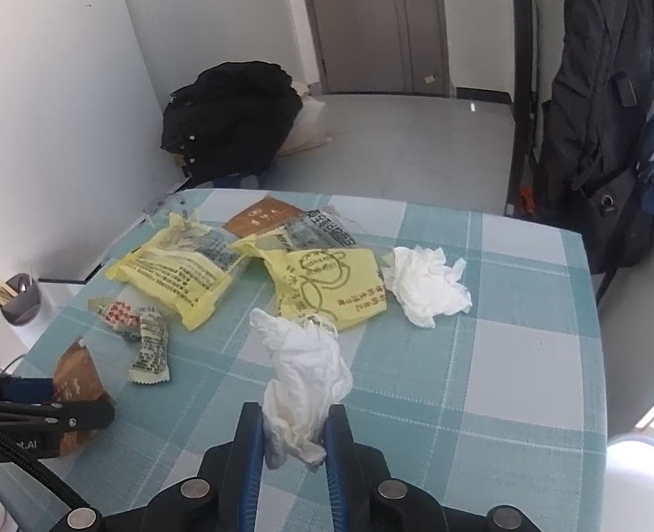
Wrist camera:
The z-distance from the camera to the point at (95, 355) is 25.1 cm.
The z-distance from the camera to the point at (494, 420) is 17.8 cm.
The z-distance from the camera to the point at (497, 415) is 18.0 cm.
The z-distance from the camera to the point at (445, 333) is 23.0 cm.
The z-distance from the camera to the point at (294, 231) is 29.5 cm.
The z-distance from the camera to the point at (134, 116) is 105.6 cm.
